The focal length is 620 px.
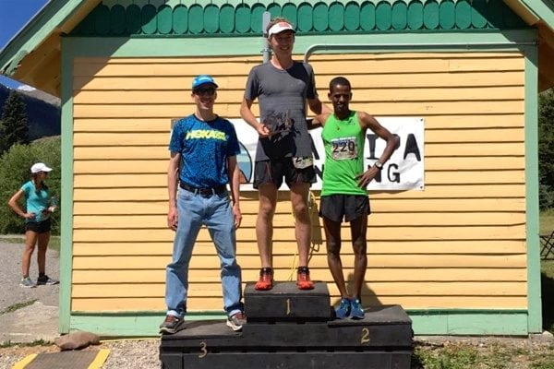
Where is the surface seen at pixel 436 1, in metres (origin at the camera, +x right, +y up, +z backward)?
(1.64, 1.89, -6.40)

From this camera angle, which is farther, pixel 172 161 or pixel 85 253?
pixel 85 253

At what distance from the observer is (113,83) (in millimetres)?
6508

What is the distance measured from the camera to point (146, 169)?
650 centimetres

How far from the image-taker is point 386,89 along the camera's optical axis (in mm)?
6457

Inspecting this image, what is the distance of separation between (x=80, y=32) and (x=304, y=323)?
3847mm

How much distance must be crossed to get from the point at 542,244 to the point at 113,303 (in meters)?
14.8

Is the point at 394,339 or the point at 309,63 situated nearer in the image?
the point at 394,339

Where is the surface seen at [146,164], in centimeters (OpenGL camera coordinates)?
(-137, 21, -650)

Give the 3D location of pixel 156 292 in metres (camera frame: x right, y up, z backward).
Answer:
(-1.26, -1.14, -6.50)

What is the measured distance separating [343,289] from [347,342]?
46cm

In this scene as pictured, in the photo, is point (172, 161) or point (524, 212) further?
point (524, 212)

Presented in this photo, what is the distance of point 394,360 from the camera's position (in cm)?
480

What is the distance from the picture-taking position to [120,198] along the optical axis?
21.3ft

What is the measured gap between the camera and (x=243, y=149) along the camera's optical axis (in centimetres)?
648

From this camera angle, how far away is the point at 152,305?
651cm

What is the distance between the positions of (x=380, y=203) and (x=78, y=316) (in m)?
3.37

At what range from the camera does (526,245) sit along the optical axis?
20.9 ft

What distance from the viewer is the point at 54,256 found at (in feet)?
55.2

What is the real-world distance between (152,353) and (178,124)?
2413 mm

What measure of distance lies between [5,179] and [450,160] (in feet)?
89.8
